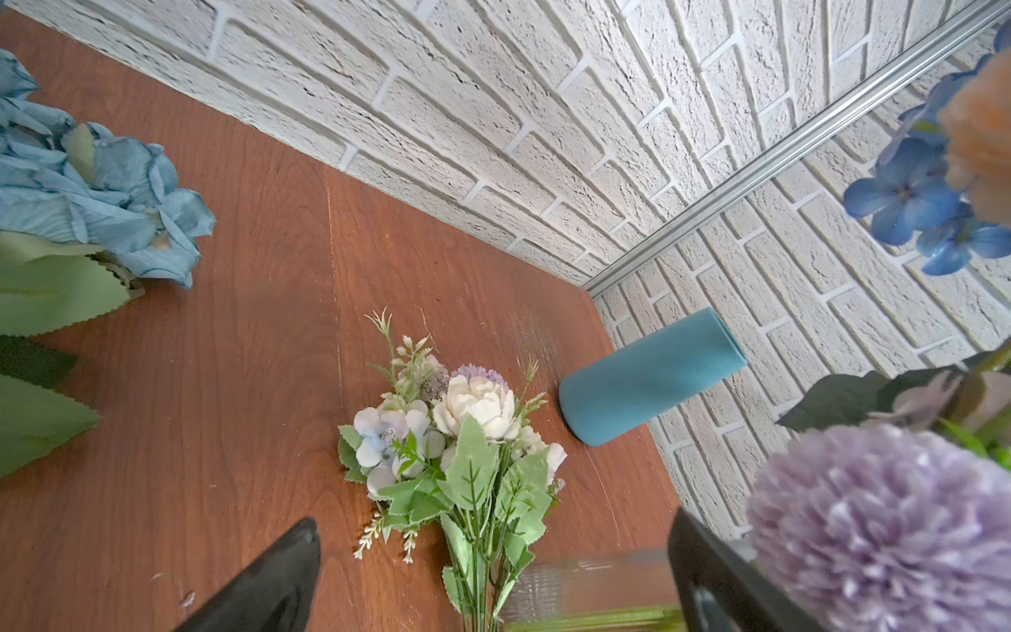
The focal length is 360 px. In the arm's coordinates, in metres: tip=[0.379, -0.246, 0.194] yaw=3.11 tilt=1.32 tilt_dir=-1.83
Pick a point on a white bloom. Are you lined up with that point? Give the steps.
White bloom: pixel (479, 398)
Where the gripper would land if lowered vertically: (268, 621)
Error right in the picture: about 0.056 m
Error up in the picture: about 0.104 m
Picture right, in the arm's axes = (cos(yaw), sin(yaw)) = (cos(3.11), sin(3.11)) = (-1.000, 0.032)
Picture up, in the arm's axes = (-sin(yaw), cos(yaw)) = (-0.032, -1.000)
Move = error right * picture right + error up * picture up = 0.056 * (-1.000, 0.032) + 0.104 * (-0.032, -1.000) = (-0.059, -0.102) m
Target = tip + move = (0.379, -0.246) + (-0.059, -0.102) = (0.320, -0.348) m
Distance to move = sqrt((-0.059)^2 + (-0.102)^2) = 0.118 m
Lined up (within 0.02 m)? 0.118 >= 0.02, so no
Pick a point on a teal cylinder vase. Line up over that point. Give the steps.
Teal cylinder vase: pixel (612, 396)
Where the gripper would land if lowered vertically: (268, 621)
Error right in the picture: about 0.289 m
Error up in the picture: about 0.223 m
Picture right, in the arm's axes = (cos(yaw), sin(yaw)) = (cos(3.11), sin(3.11)) = (-1.000, 0.032)
Picture up, in the arm's axes = (-sin(yaw), cos(yaw)) = (-0.032, -1.000)
Move = error right * picture right + error up * picture up = 0.289 * (-1.000, 0.032) + 0.223 * (-0.032, -1.000) = (-0.296, -0.214) m
Target = tip + move = (0.379, -0.246) + (-0.296, -0.214) = (0.083, -0.460) m
Distance to move = sqrt((-0.296)^2 + (-0.214)^2) = 0.365 m
Lined up before moving (within 0.02 m)? 0.365 >= 0.02, so no
